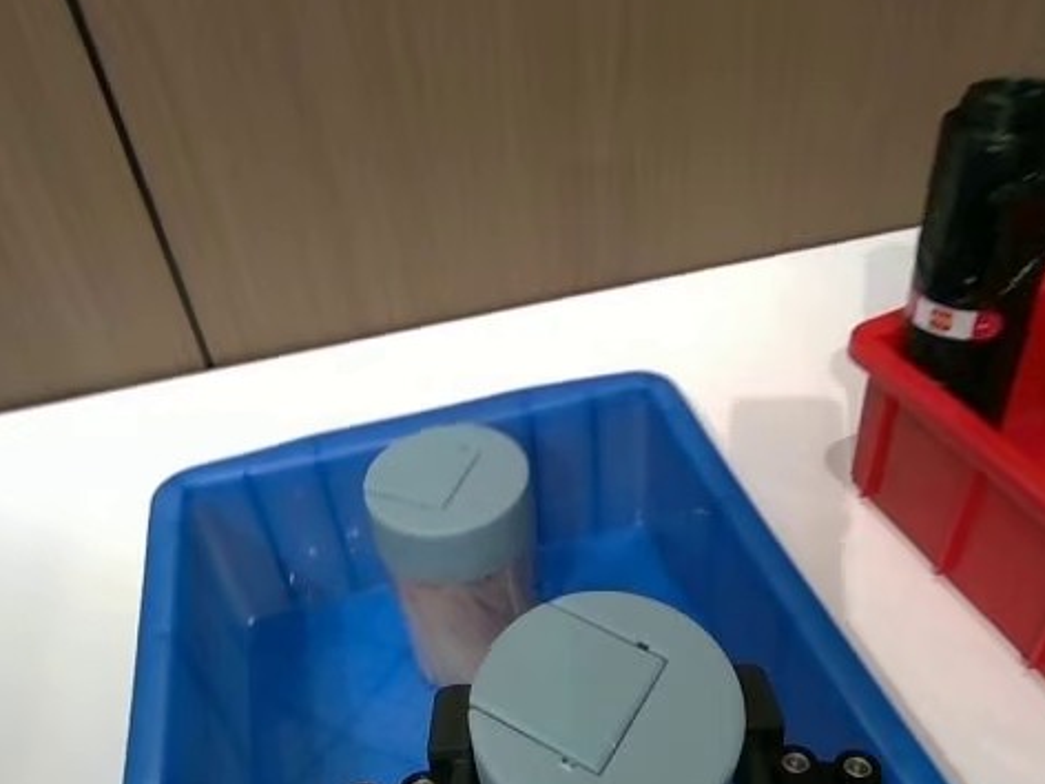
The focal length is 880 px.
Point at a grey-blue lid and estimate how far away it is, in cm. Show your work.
Pixel: (446, 490)
Endpoints: (369, 513), (529, 495)
Size in pixels = sqrt((529 - 369)**2 + (513 - 495)**2) = 161 px
True size ~ 4.5 cm
Distance from the camera = focal length * true size / size in pixels = 880 * 4.5 / 161 = 24.6 cm
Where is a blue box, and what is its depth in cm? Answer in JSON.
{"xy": [284, 696], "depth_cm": 28.9}
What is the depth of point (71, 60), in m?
0.36
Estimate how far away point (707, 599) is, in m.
0.29
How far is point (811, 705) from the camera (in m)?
0.22
